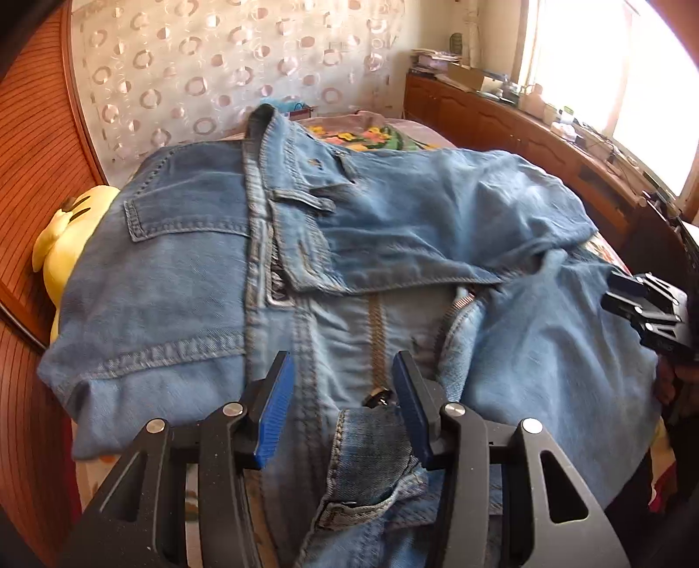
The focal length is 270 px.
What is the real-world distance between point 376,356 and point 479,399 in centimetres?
6.8

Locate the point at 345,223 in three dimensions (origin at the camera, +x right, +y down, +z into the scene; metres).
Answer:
(0.001, -0.057, 0.208)

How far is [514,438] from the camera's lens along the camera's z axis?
6.4cm

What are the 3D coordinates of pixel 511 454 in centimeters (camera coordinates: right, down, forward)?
(5.1, 4.8, 6.0)

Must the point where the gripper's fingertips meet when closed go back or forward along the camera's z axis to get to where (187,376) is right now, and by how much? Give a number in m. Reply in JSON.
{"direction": "back", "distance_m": 0.021}

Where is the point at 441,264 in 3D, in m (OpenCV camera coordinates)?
(0.070, -0.022, 0.188)

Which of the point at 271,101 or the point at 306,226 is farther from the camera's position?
the point at 271,101

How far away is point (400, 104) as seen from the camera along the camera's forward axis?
175.5 centimetres

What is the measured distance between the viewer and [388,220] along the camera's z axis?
8.59 inches

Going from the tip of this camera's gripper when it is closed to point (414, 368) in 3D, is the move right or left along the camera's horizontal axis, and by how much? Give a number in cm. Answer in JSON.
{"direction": "right", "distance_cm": 2.7}

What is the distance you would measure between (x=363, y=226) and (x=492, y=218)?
5.12 inches

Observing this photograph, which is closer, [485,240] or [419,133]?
[485,240]

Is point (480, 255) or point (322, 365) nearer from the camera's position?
point (322, 365)

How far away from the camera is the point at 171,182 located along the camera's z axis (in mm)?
176

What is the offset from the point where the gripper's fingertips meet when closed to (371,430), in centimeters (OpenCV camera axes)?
(1.2, 2.6, -1.9)

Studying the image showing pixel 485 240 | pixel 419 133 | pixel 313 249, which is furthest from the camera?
pixel 419 133

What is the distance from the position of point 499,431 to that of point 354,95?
2.141 metres

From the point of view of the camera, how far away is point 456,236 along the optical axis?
21.6cm

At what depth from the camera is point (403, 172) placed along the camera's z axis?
0.887ft

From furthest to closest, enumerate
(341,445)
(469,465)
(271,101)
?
(271,101), (341,445), (469,465)

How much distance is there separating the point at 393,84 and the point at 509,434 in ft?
7.504

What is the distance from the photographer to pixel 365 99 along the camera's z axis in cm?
163.9

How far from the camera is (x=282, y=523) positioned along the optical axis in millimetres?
99

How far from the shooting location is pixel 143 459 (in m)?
0.050

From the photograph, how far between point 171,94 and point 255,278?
6.222 ft

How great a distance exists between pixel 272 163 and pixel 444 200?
16.1 cm

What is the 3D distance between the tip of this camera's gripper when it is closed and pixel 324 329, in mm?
41
